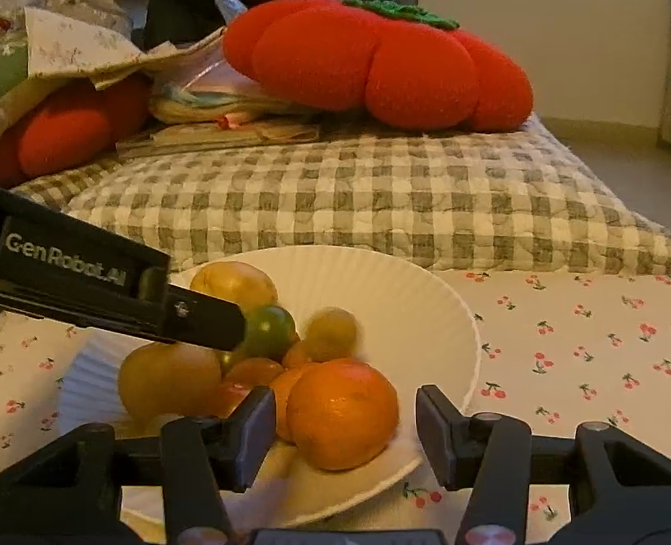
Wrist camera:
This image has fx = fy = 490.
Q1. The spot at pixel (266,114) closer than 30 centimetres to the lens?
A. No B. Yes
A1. A

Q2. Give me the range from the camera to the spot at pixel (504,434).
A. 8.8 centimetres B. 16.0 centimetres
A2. A

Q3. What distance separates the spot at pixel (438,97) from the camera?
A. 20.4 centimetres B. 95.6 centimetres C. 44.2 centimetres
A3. C

